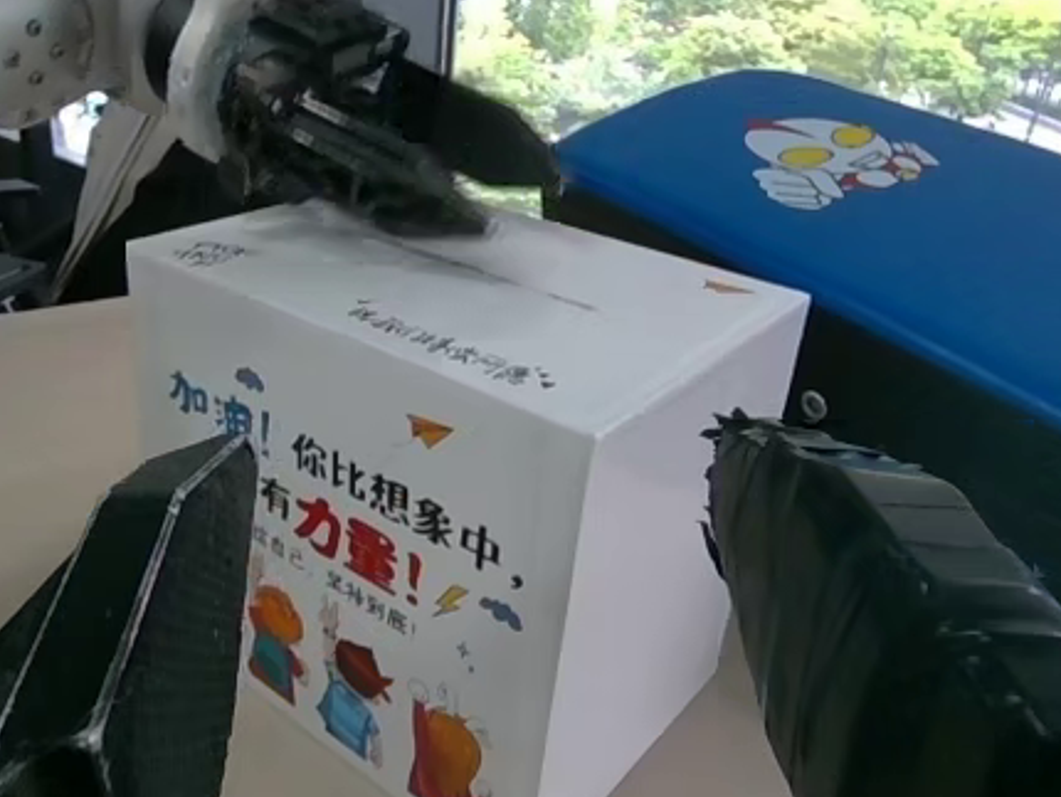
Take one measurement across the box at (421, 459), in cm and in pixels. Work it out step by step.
Real size: about 16.5 cm
Opposite edges: (344, 757), (478, 241)
Apparent size = sqrt((478 - 344)^2 + (757 - 241)^2) = 533 px
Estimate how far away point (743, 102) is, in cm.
49.6
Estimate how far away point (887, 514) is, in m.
0.07
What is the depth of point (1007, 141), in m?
0.43
